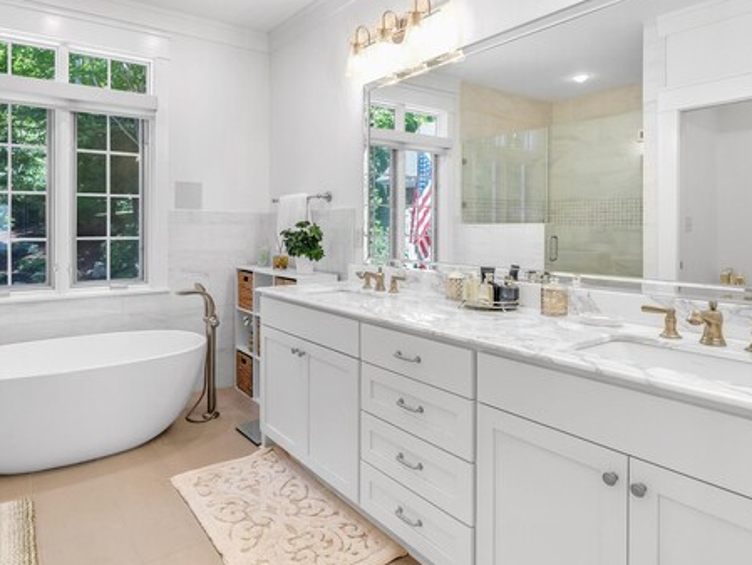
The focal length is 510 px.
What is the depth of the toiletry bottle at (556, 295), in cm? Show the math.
Endpoints: (554, 279), (554, 317)
True span ≈ 13.9 cm
Span in the image = 317 - 279 = 38 px
Depth = focal length × true span / span in the image = 510 × 13.9 / 38 = 186.6 cm
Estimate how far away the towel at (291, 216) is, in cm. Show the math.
Endpoints: (304, 193), (278, 235)
True span ≈ 33.0 cm
Span in the image = √((304 - 278)² + (235 - 193)²) = 49 px
Depth = focal length × true span / span in the image = 510 × 33.0 / 49 = 343.5 cm
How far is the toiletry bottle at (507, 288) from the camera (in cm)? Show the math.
Endpoints: (509, 272), (509, 307)
True span ≈ 14.4 cm
Span in the image = 307 - 272 = 35 px
Depth = focal length × true span / span in the image = 510 × 14.4 / 35 = 209.8 cm
